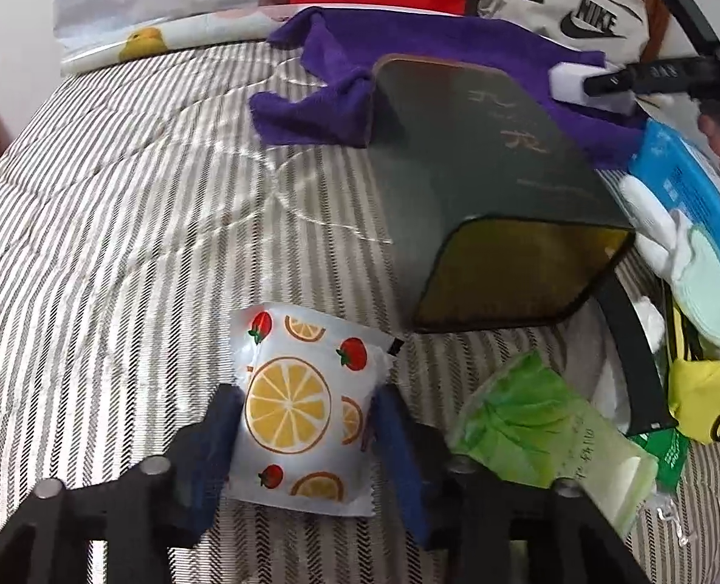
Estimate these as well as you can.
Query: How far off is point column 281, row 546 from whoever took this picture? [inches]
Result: Point column 281, row 546 has a depth from the camera of 3.8 inches.
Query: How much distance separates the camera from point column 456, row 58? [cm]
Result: From the viewpoint of this photo, point column 456, row 58 is 30.9 centimetres away.
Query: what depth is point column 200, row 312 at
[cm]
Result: Looking through the camera, point column 200, row 312 is about 13.8 centimetres away.
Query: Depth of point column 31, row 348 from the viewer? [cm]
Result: From where the picture was taken, point column 31, row 348 is about 11.6 centimetres away.
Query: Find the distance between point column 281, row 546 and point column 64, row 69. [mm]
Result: Measured point to point, point column 281, row 546 and point column 64, row 69 are 458 millimetres apart.
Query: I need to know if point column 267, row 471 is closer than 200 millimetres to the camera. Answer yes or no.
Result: yes
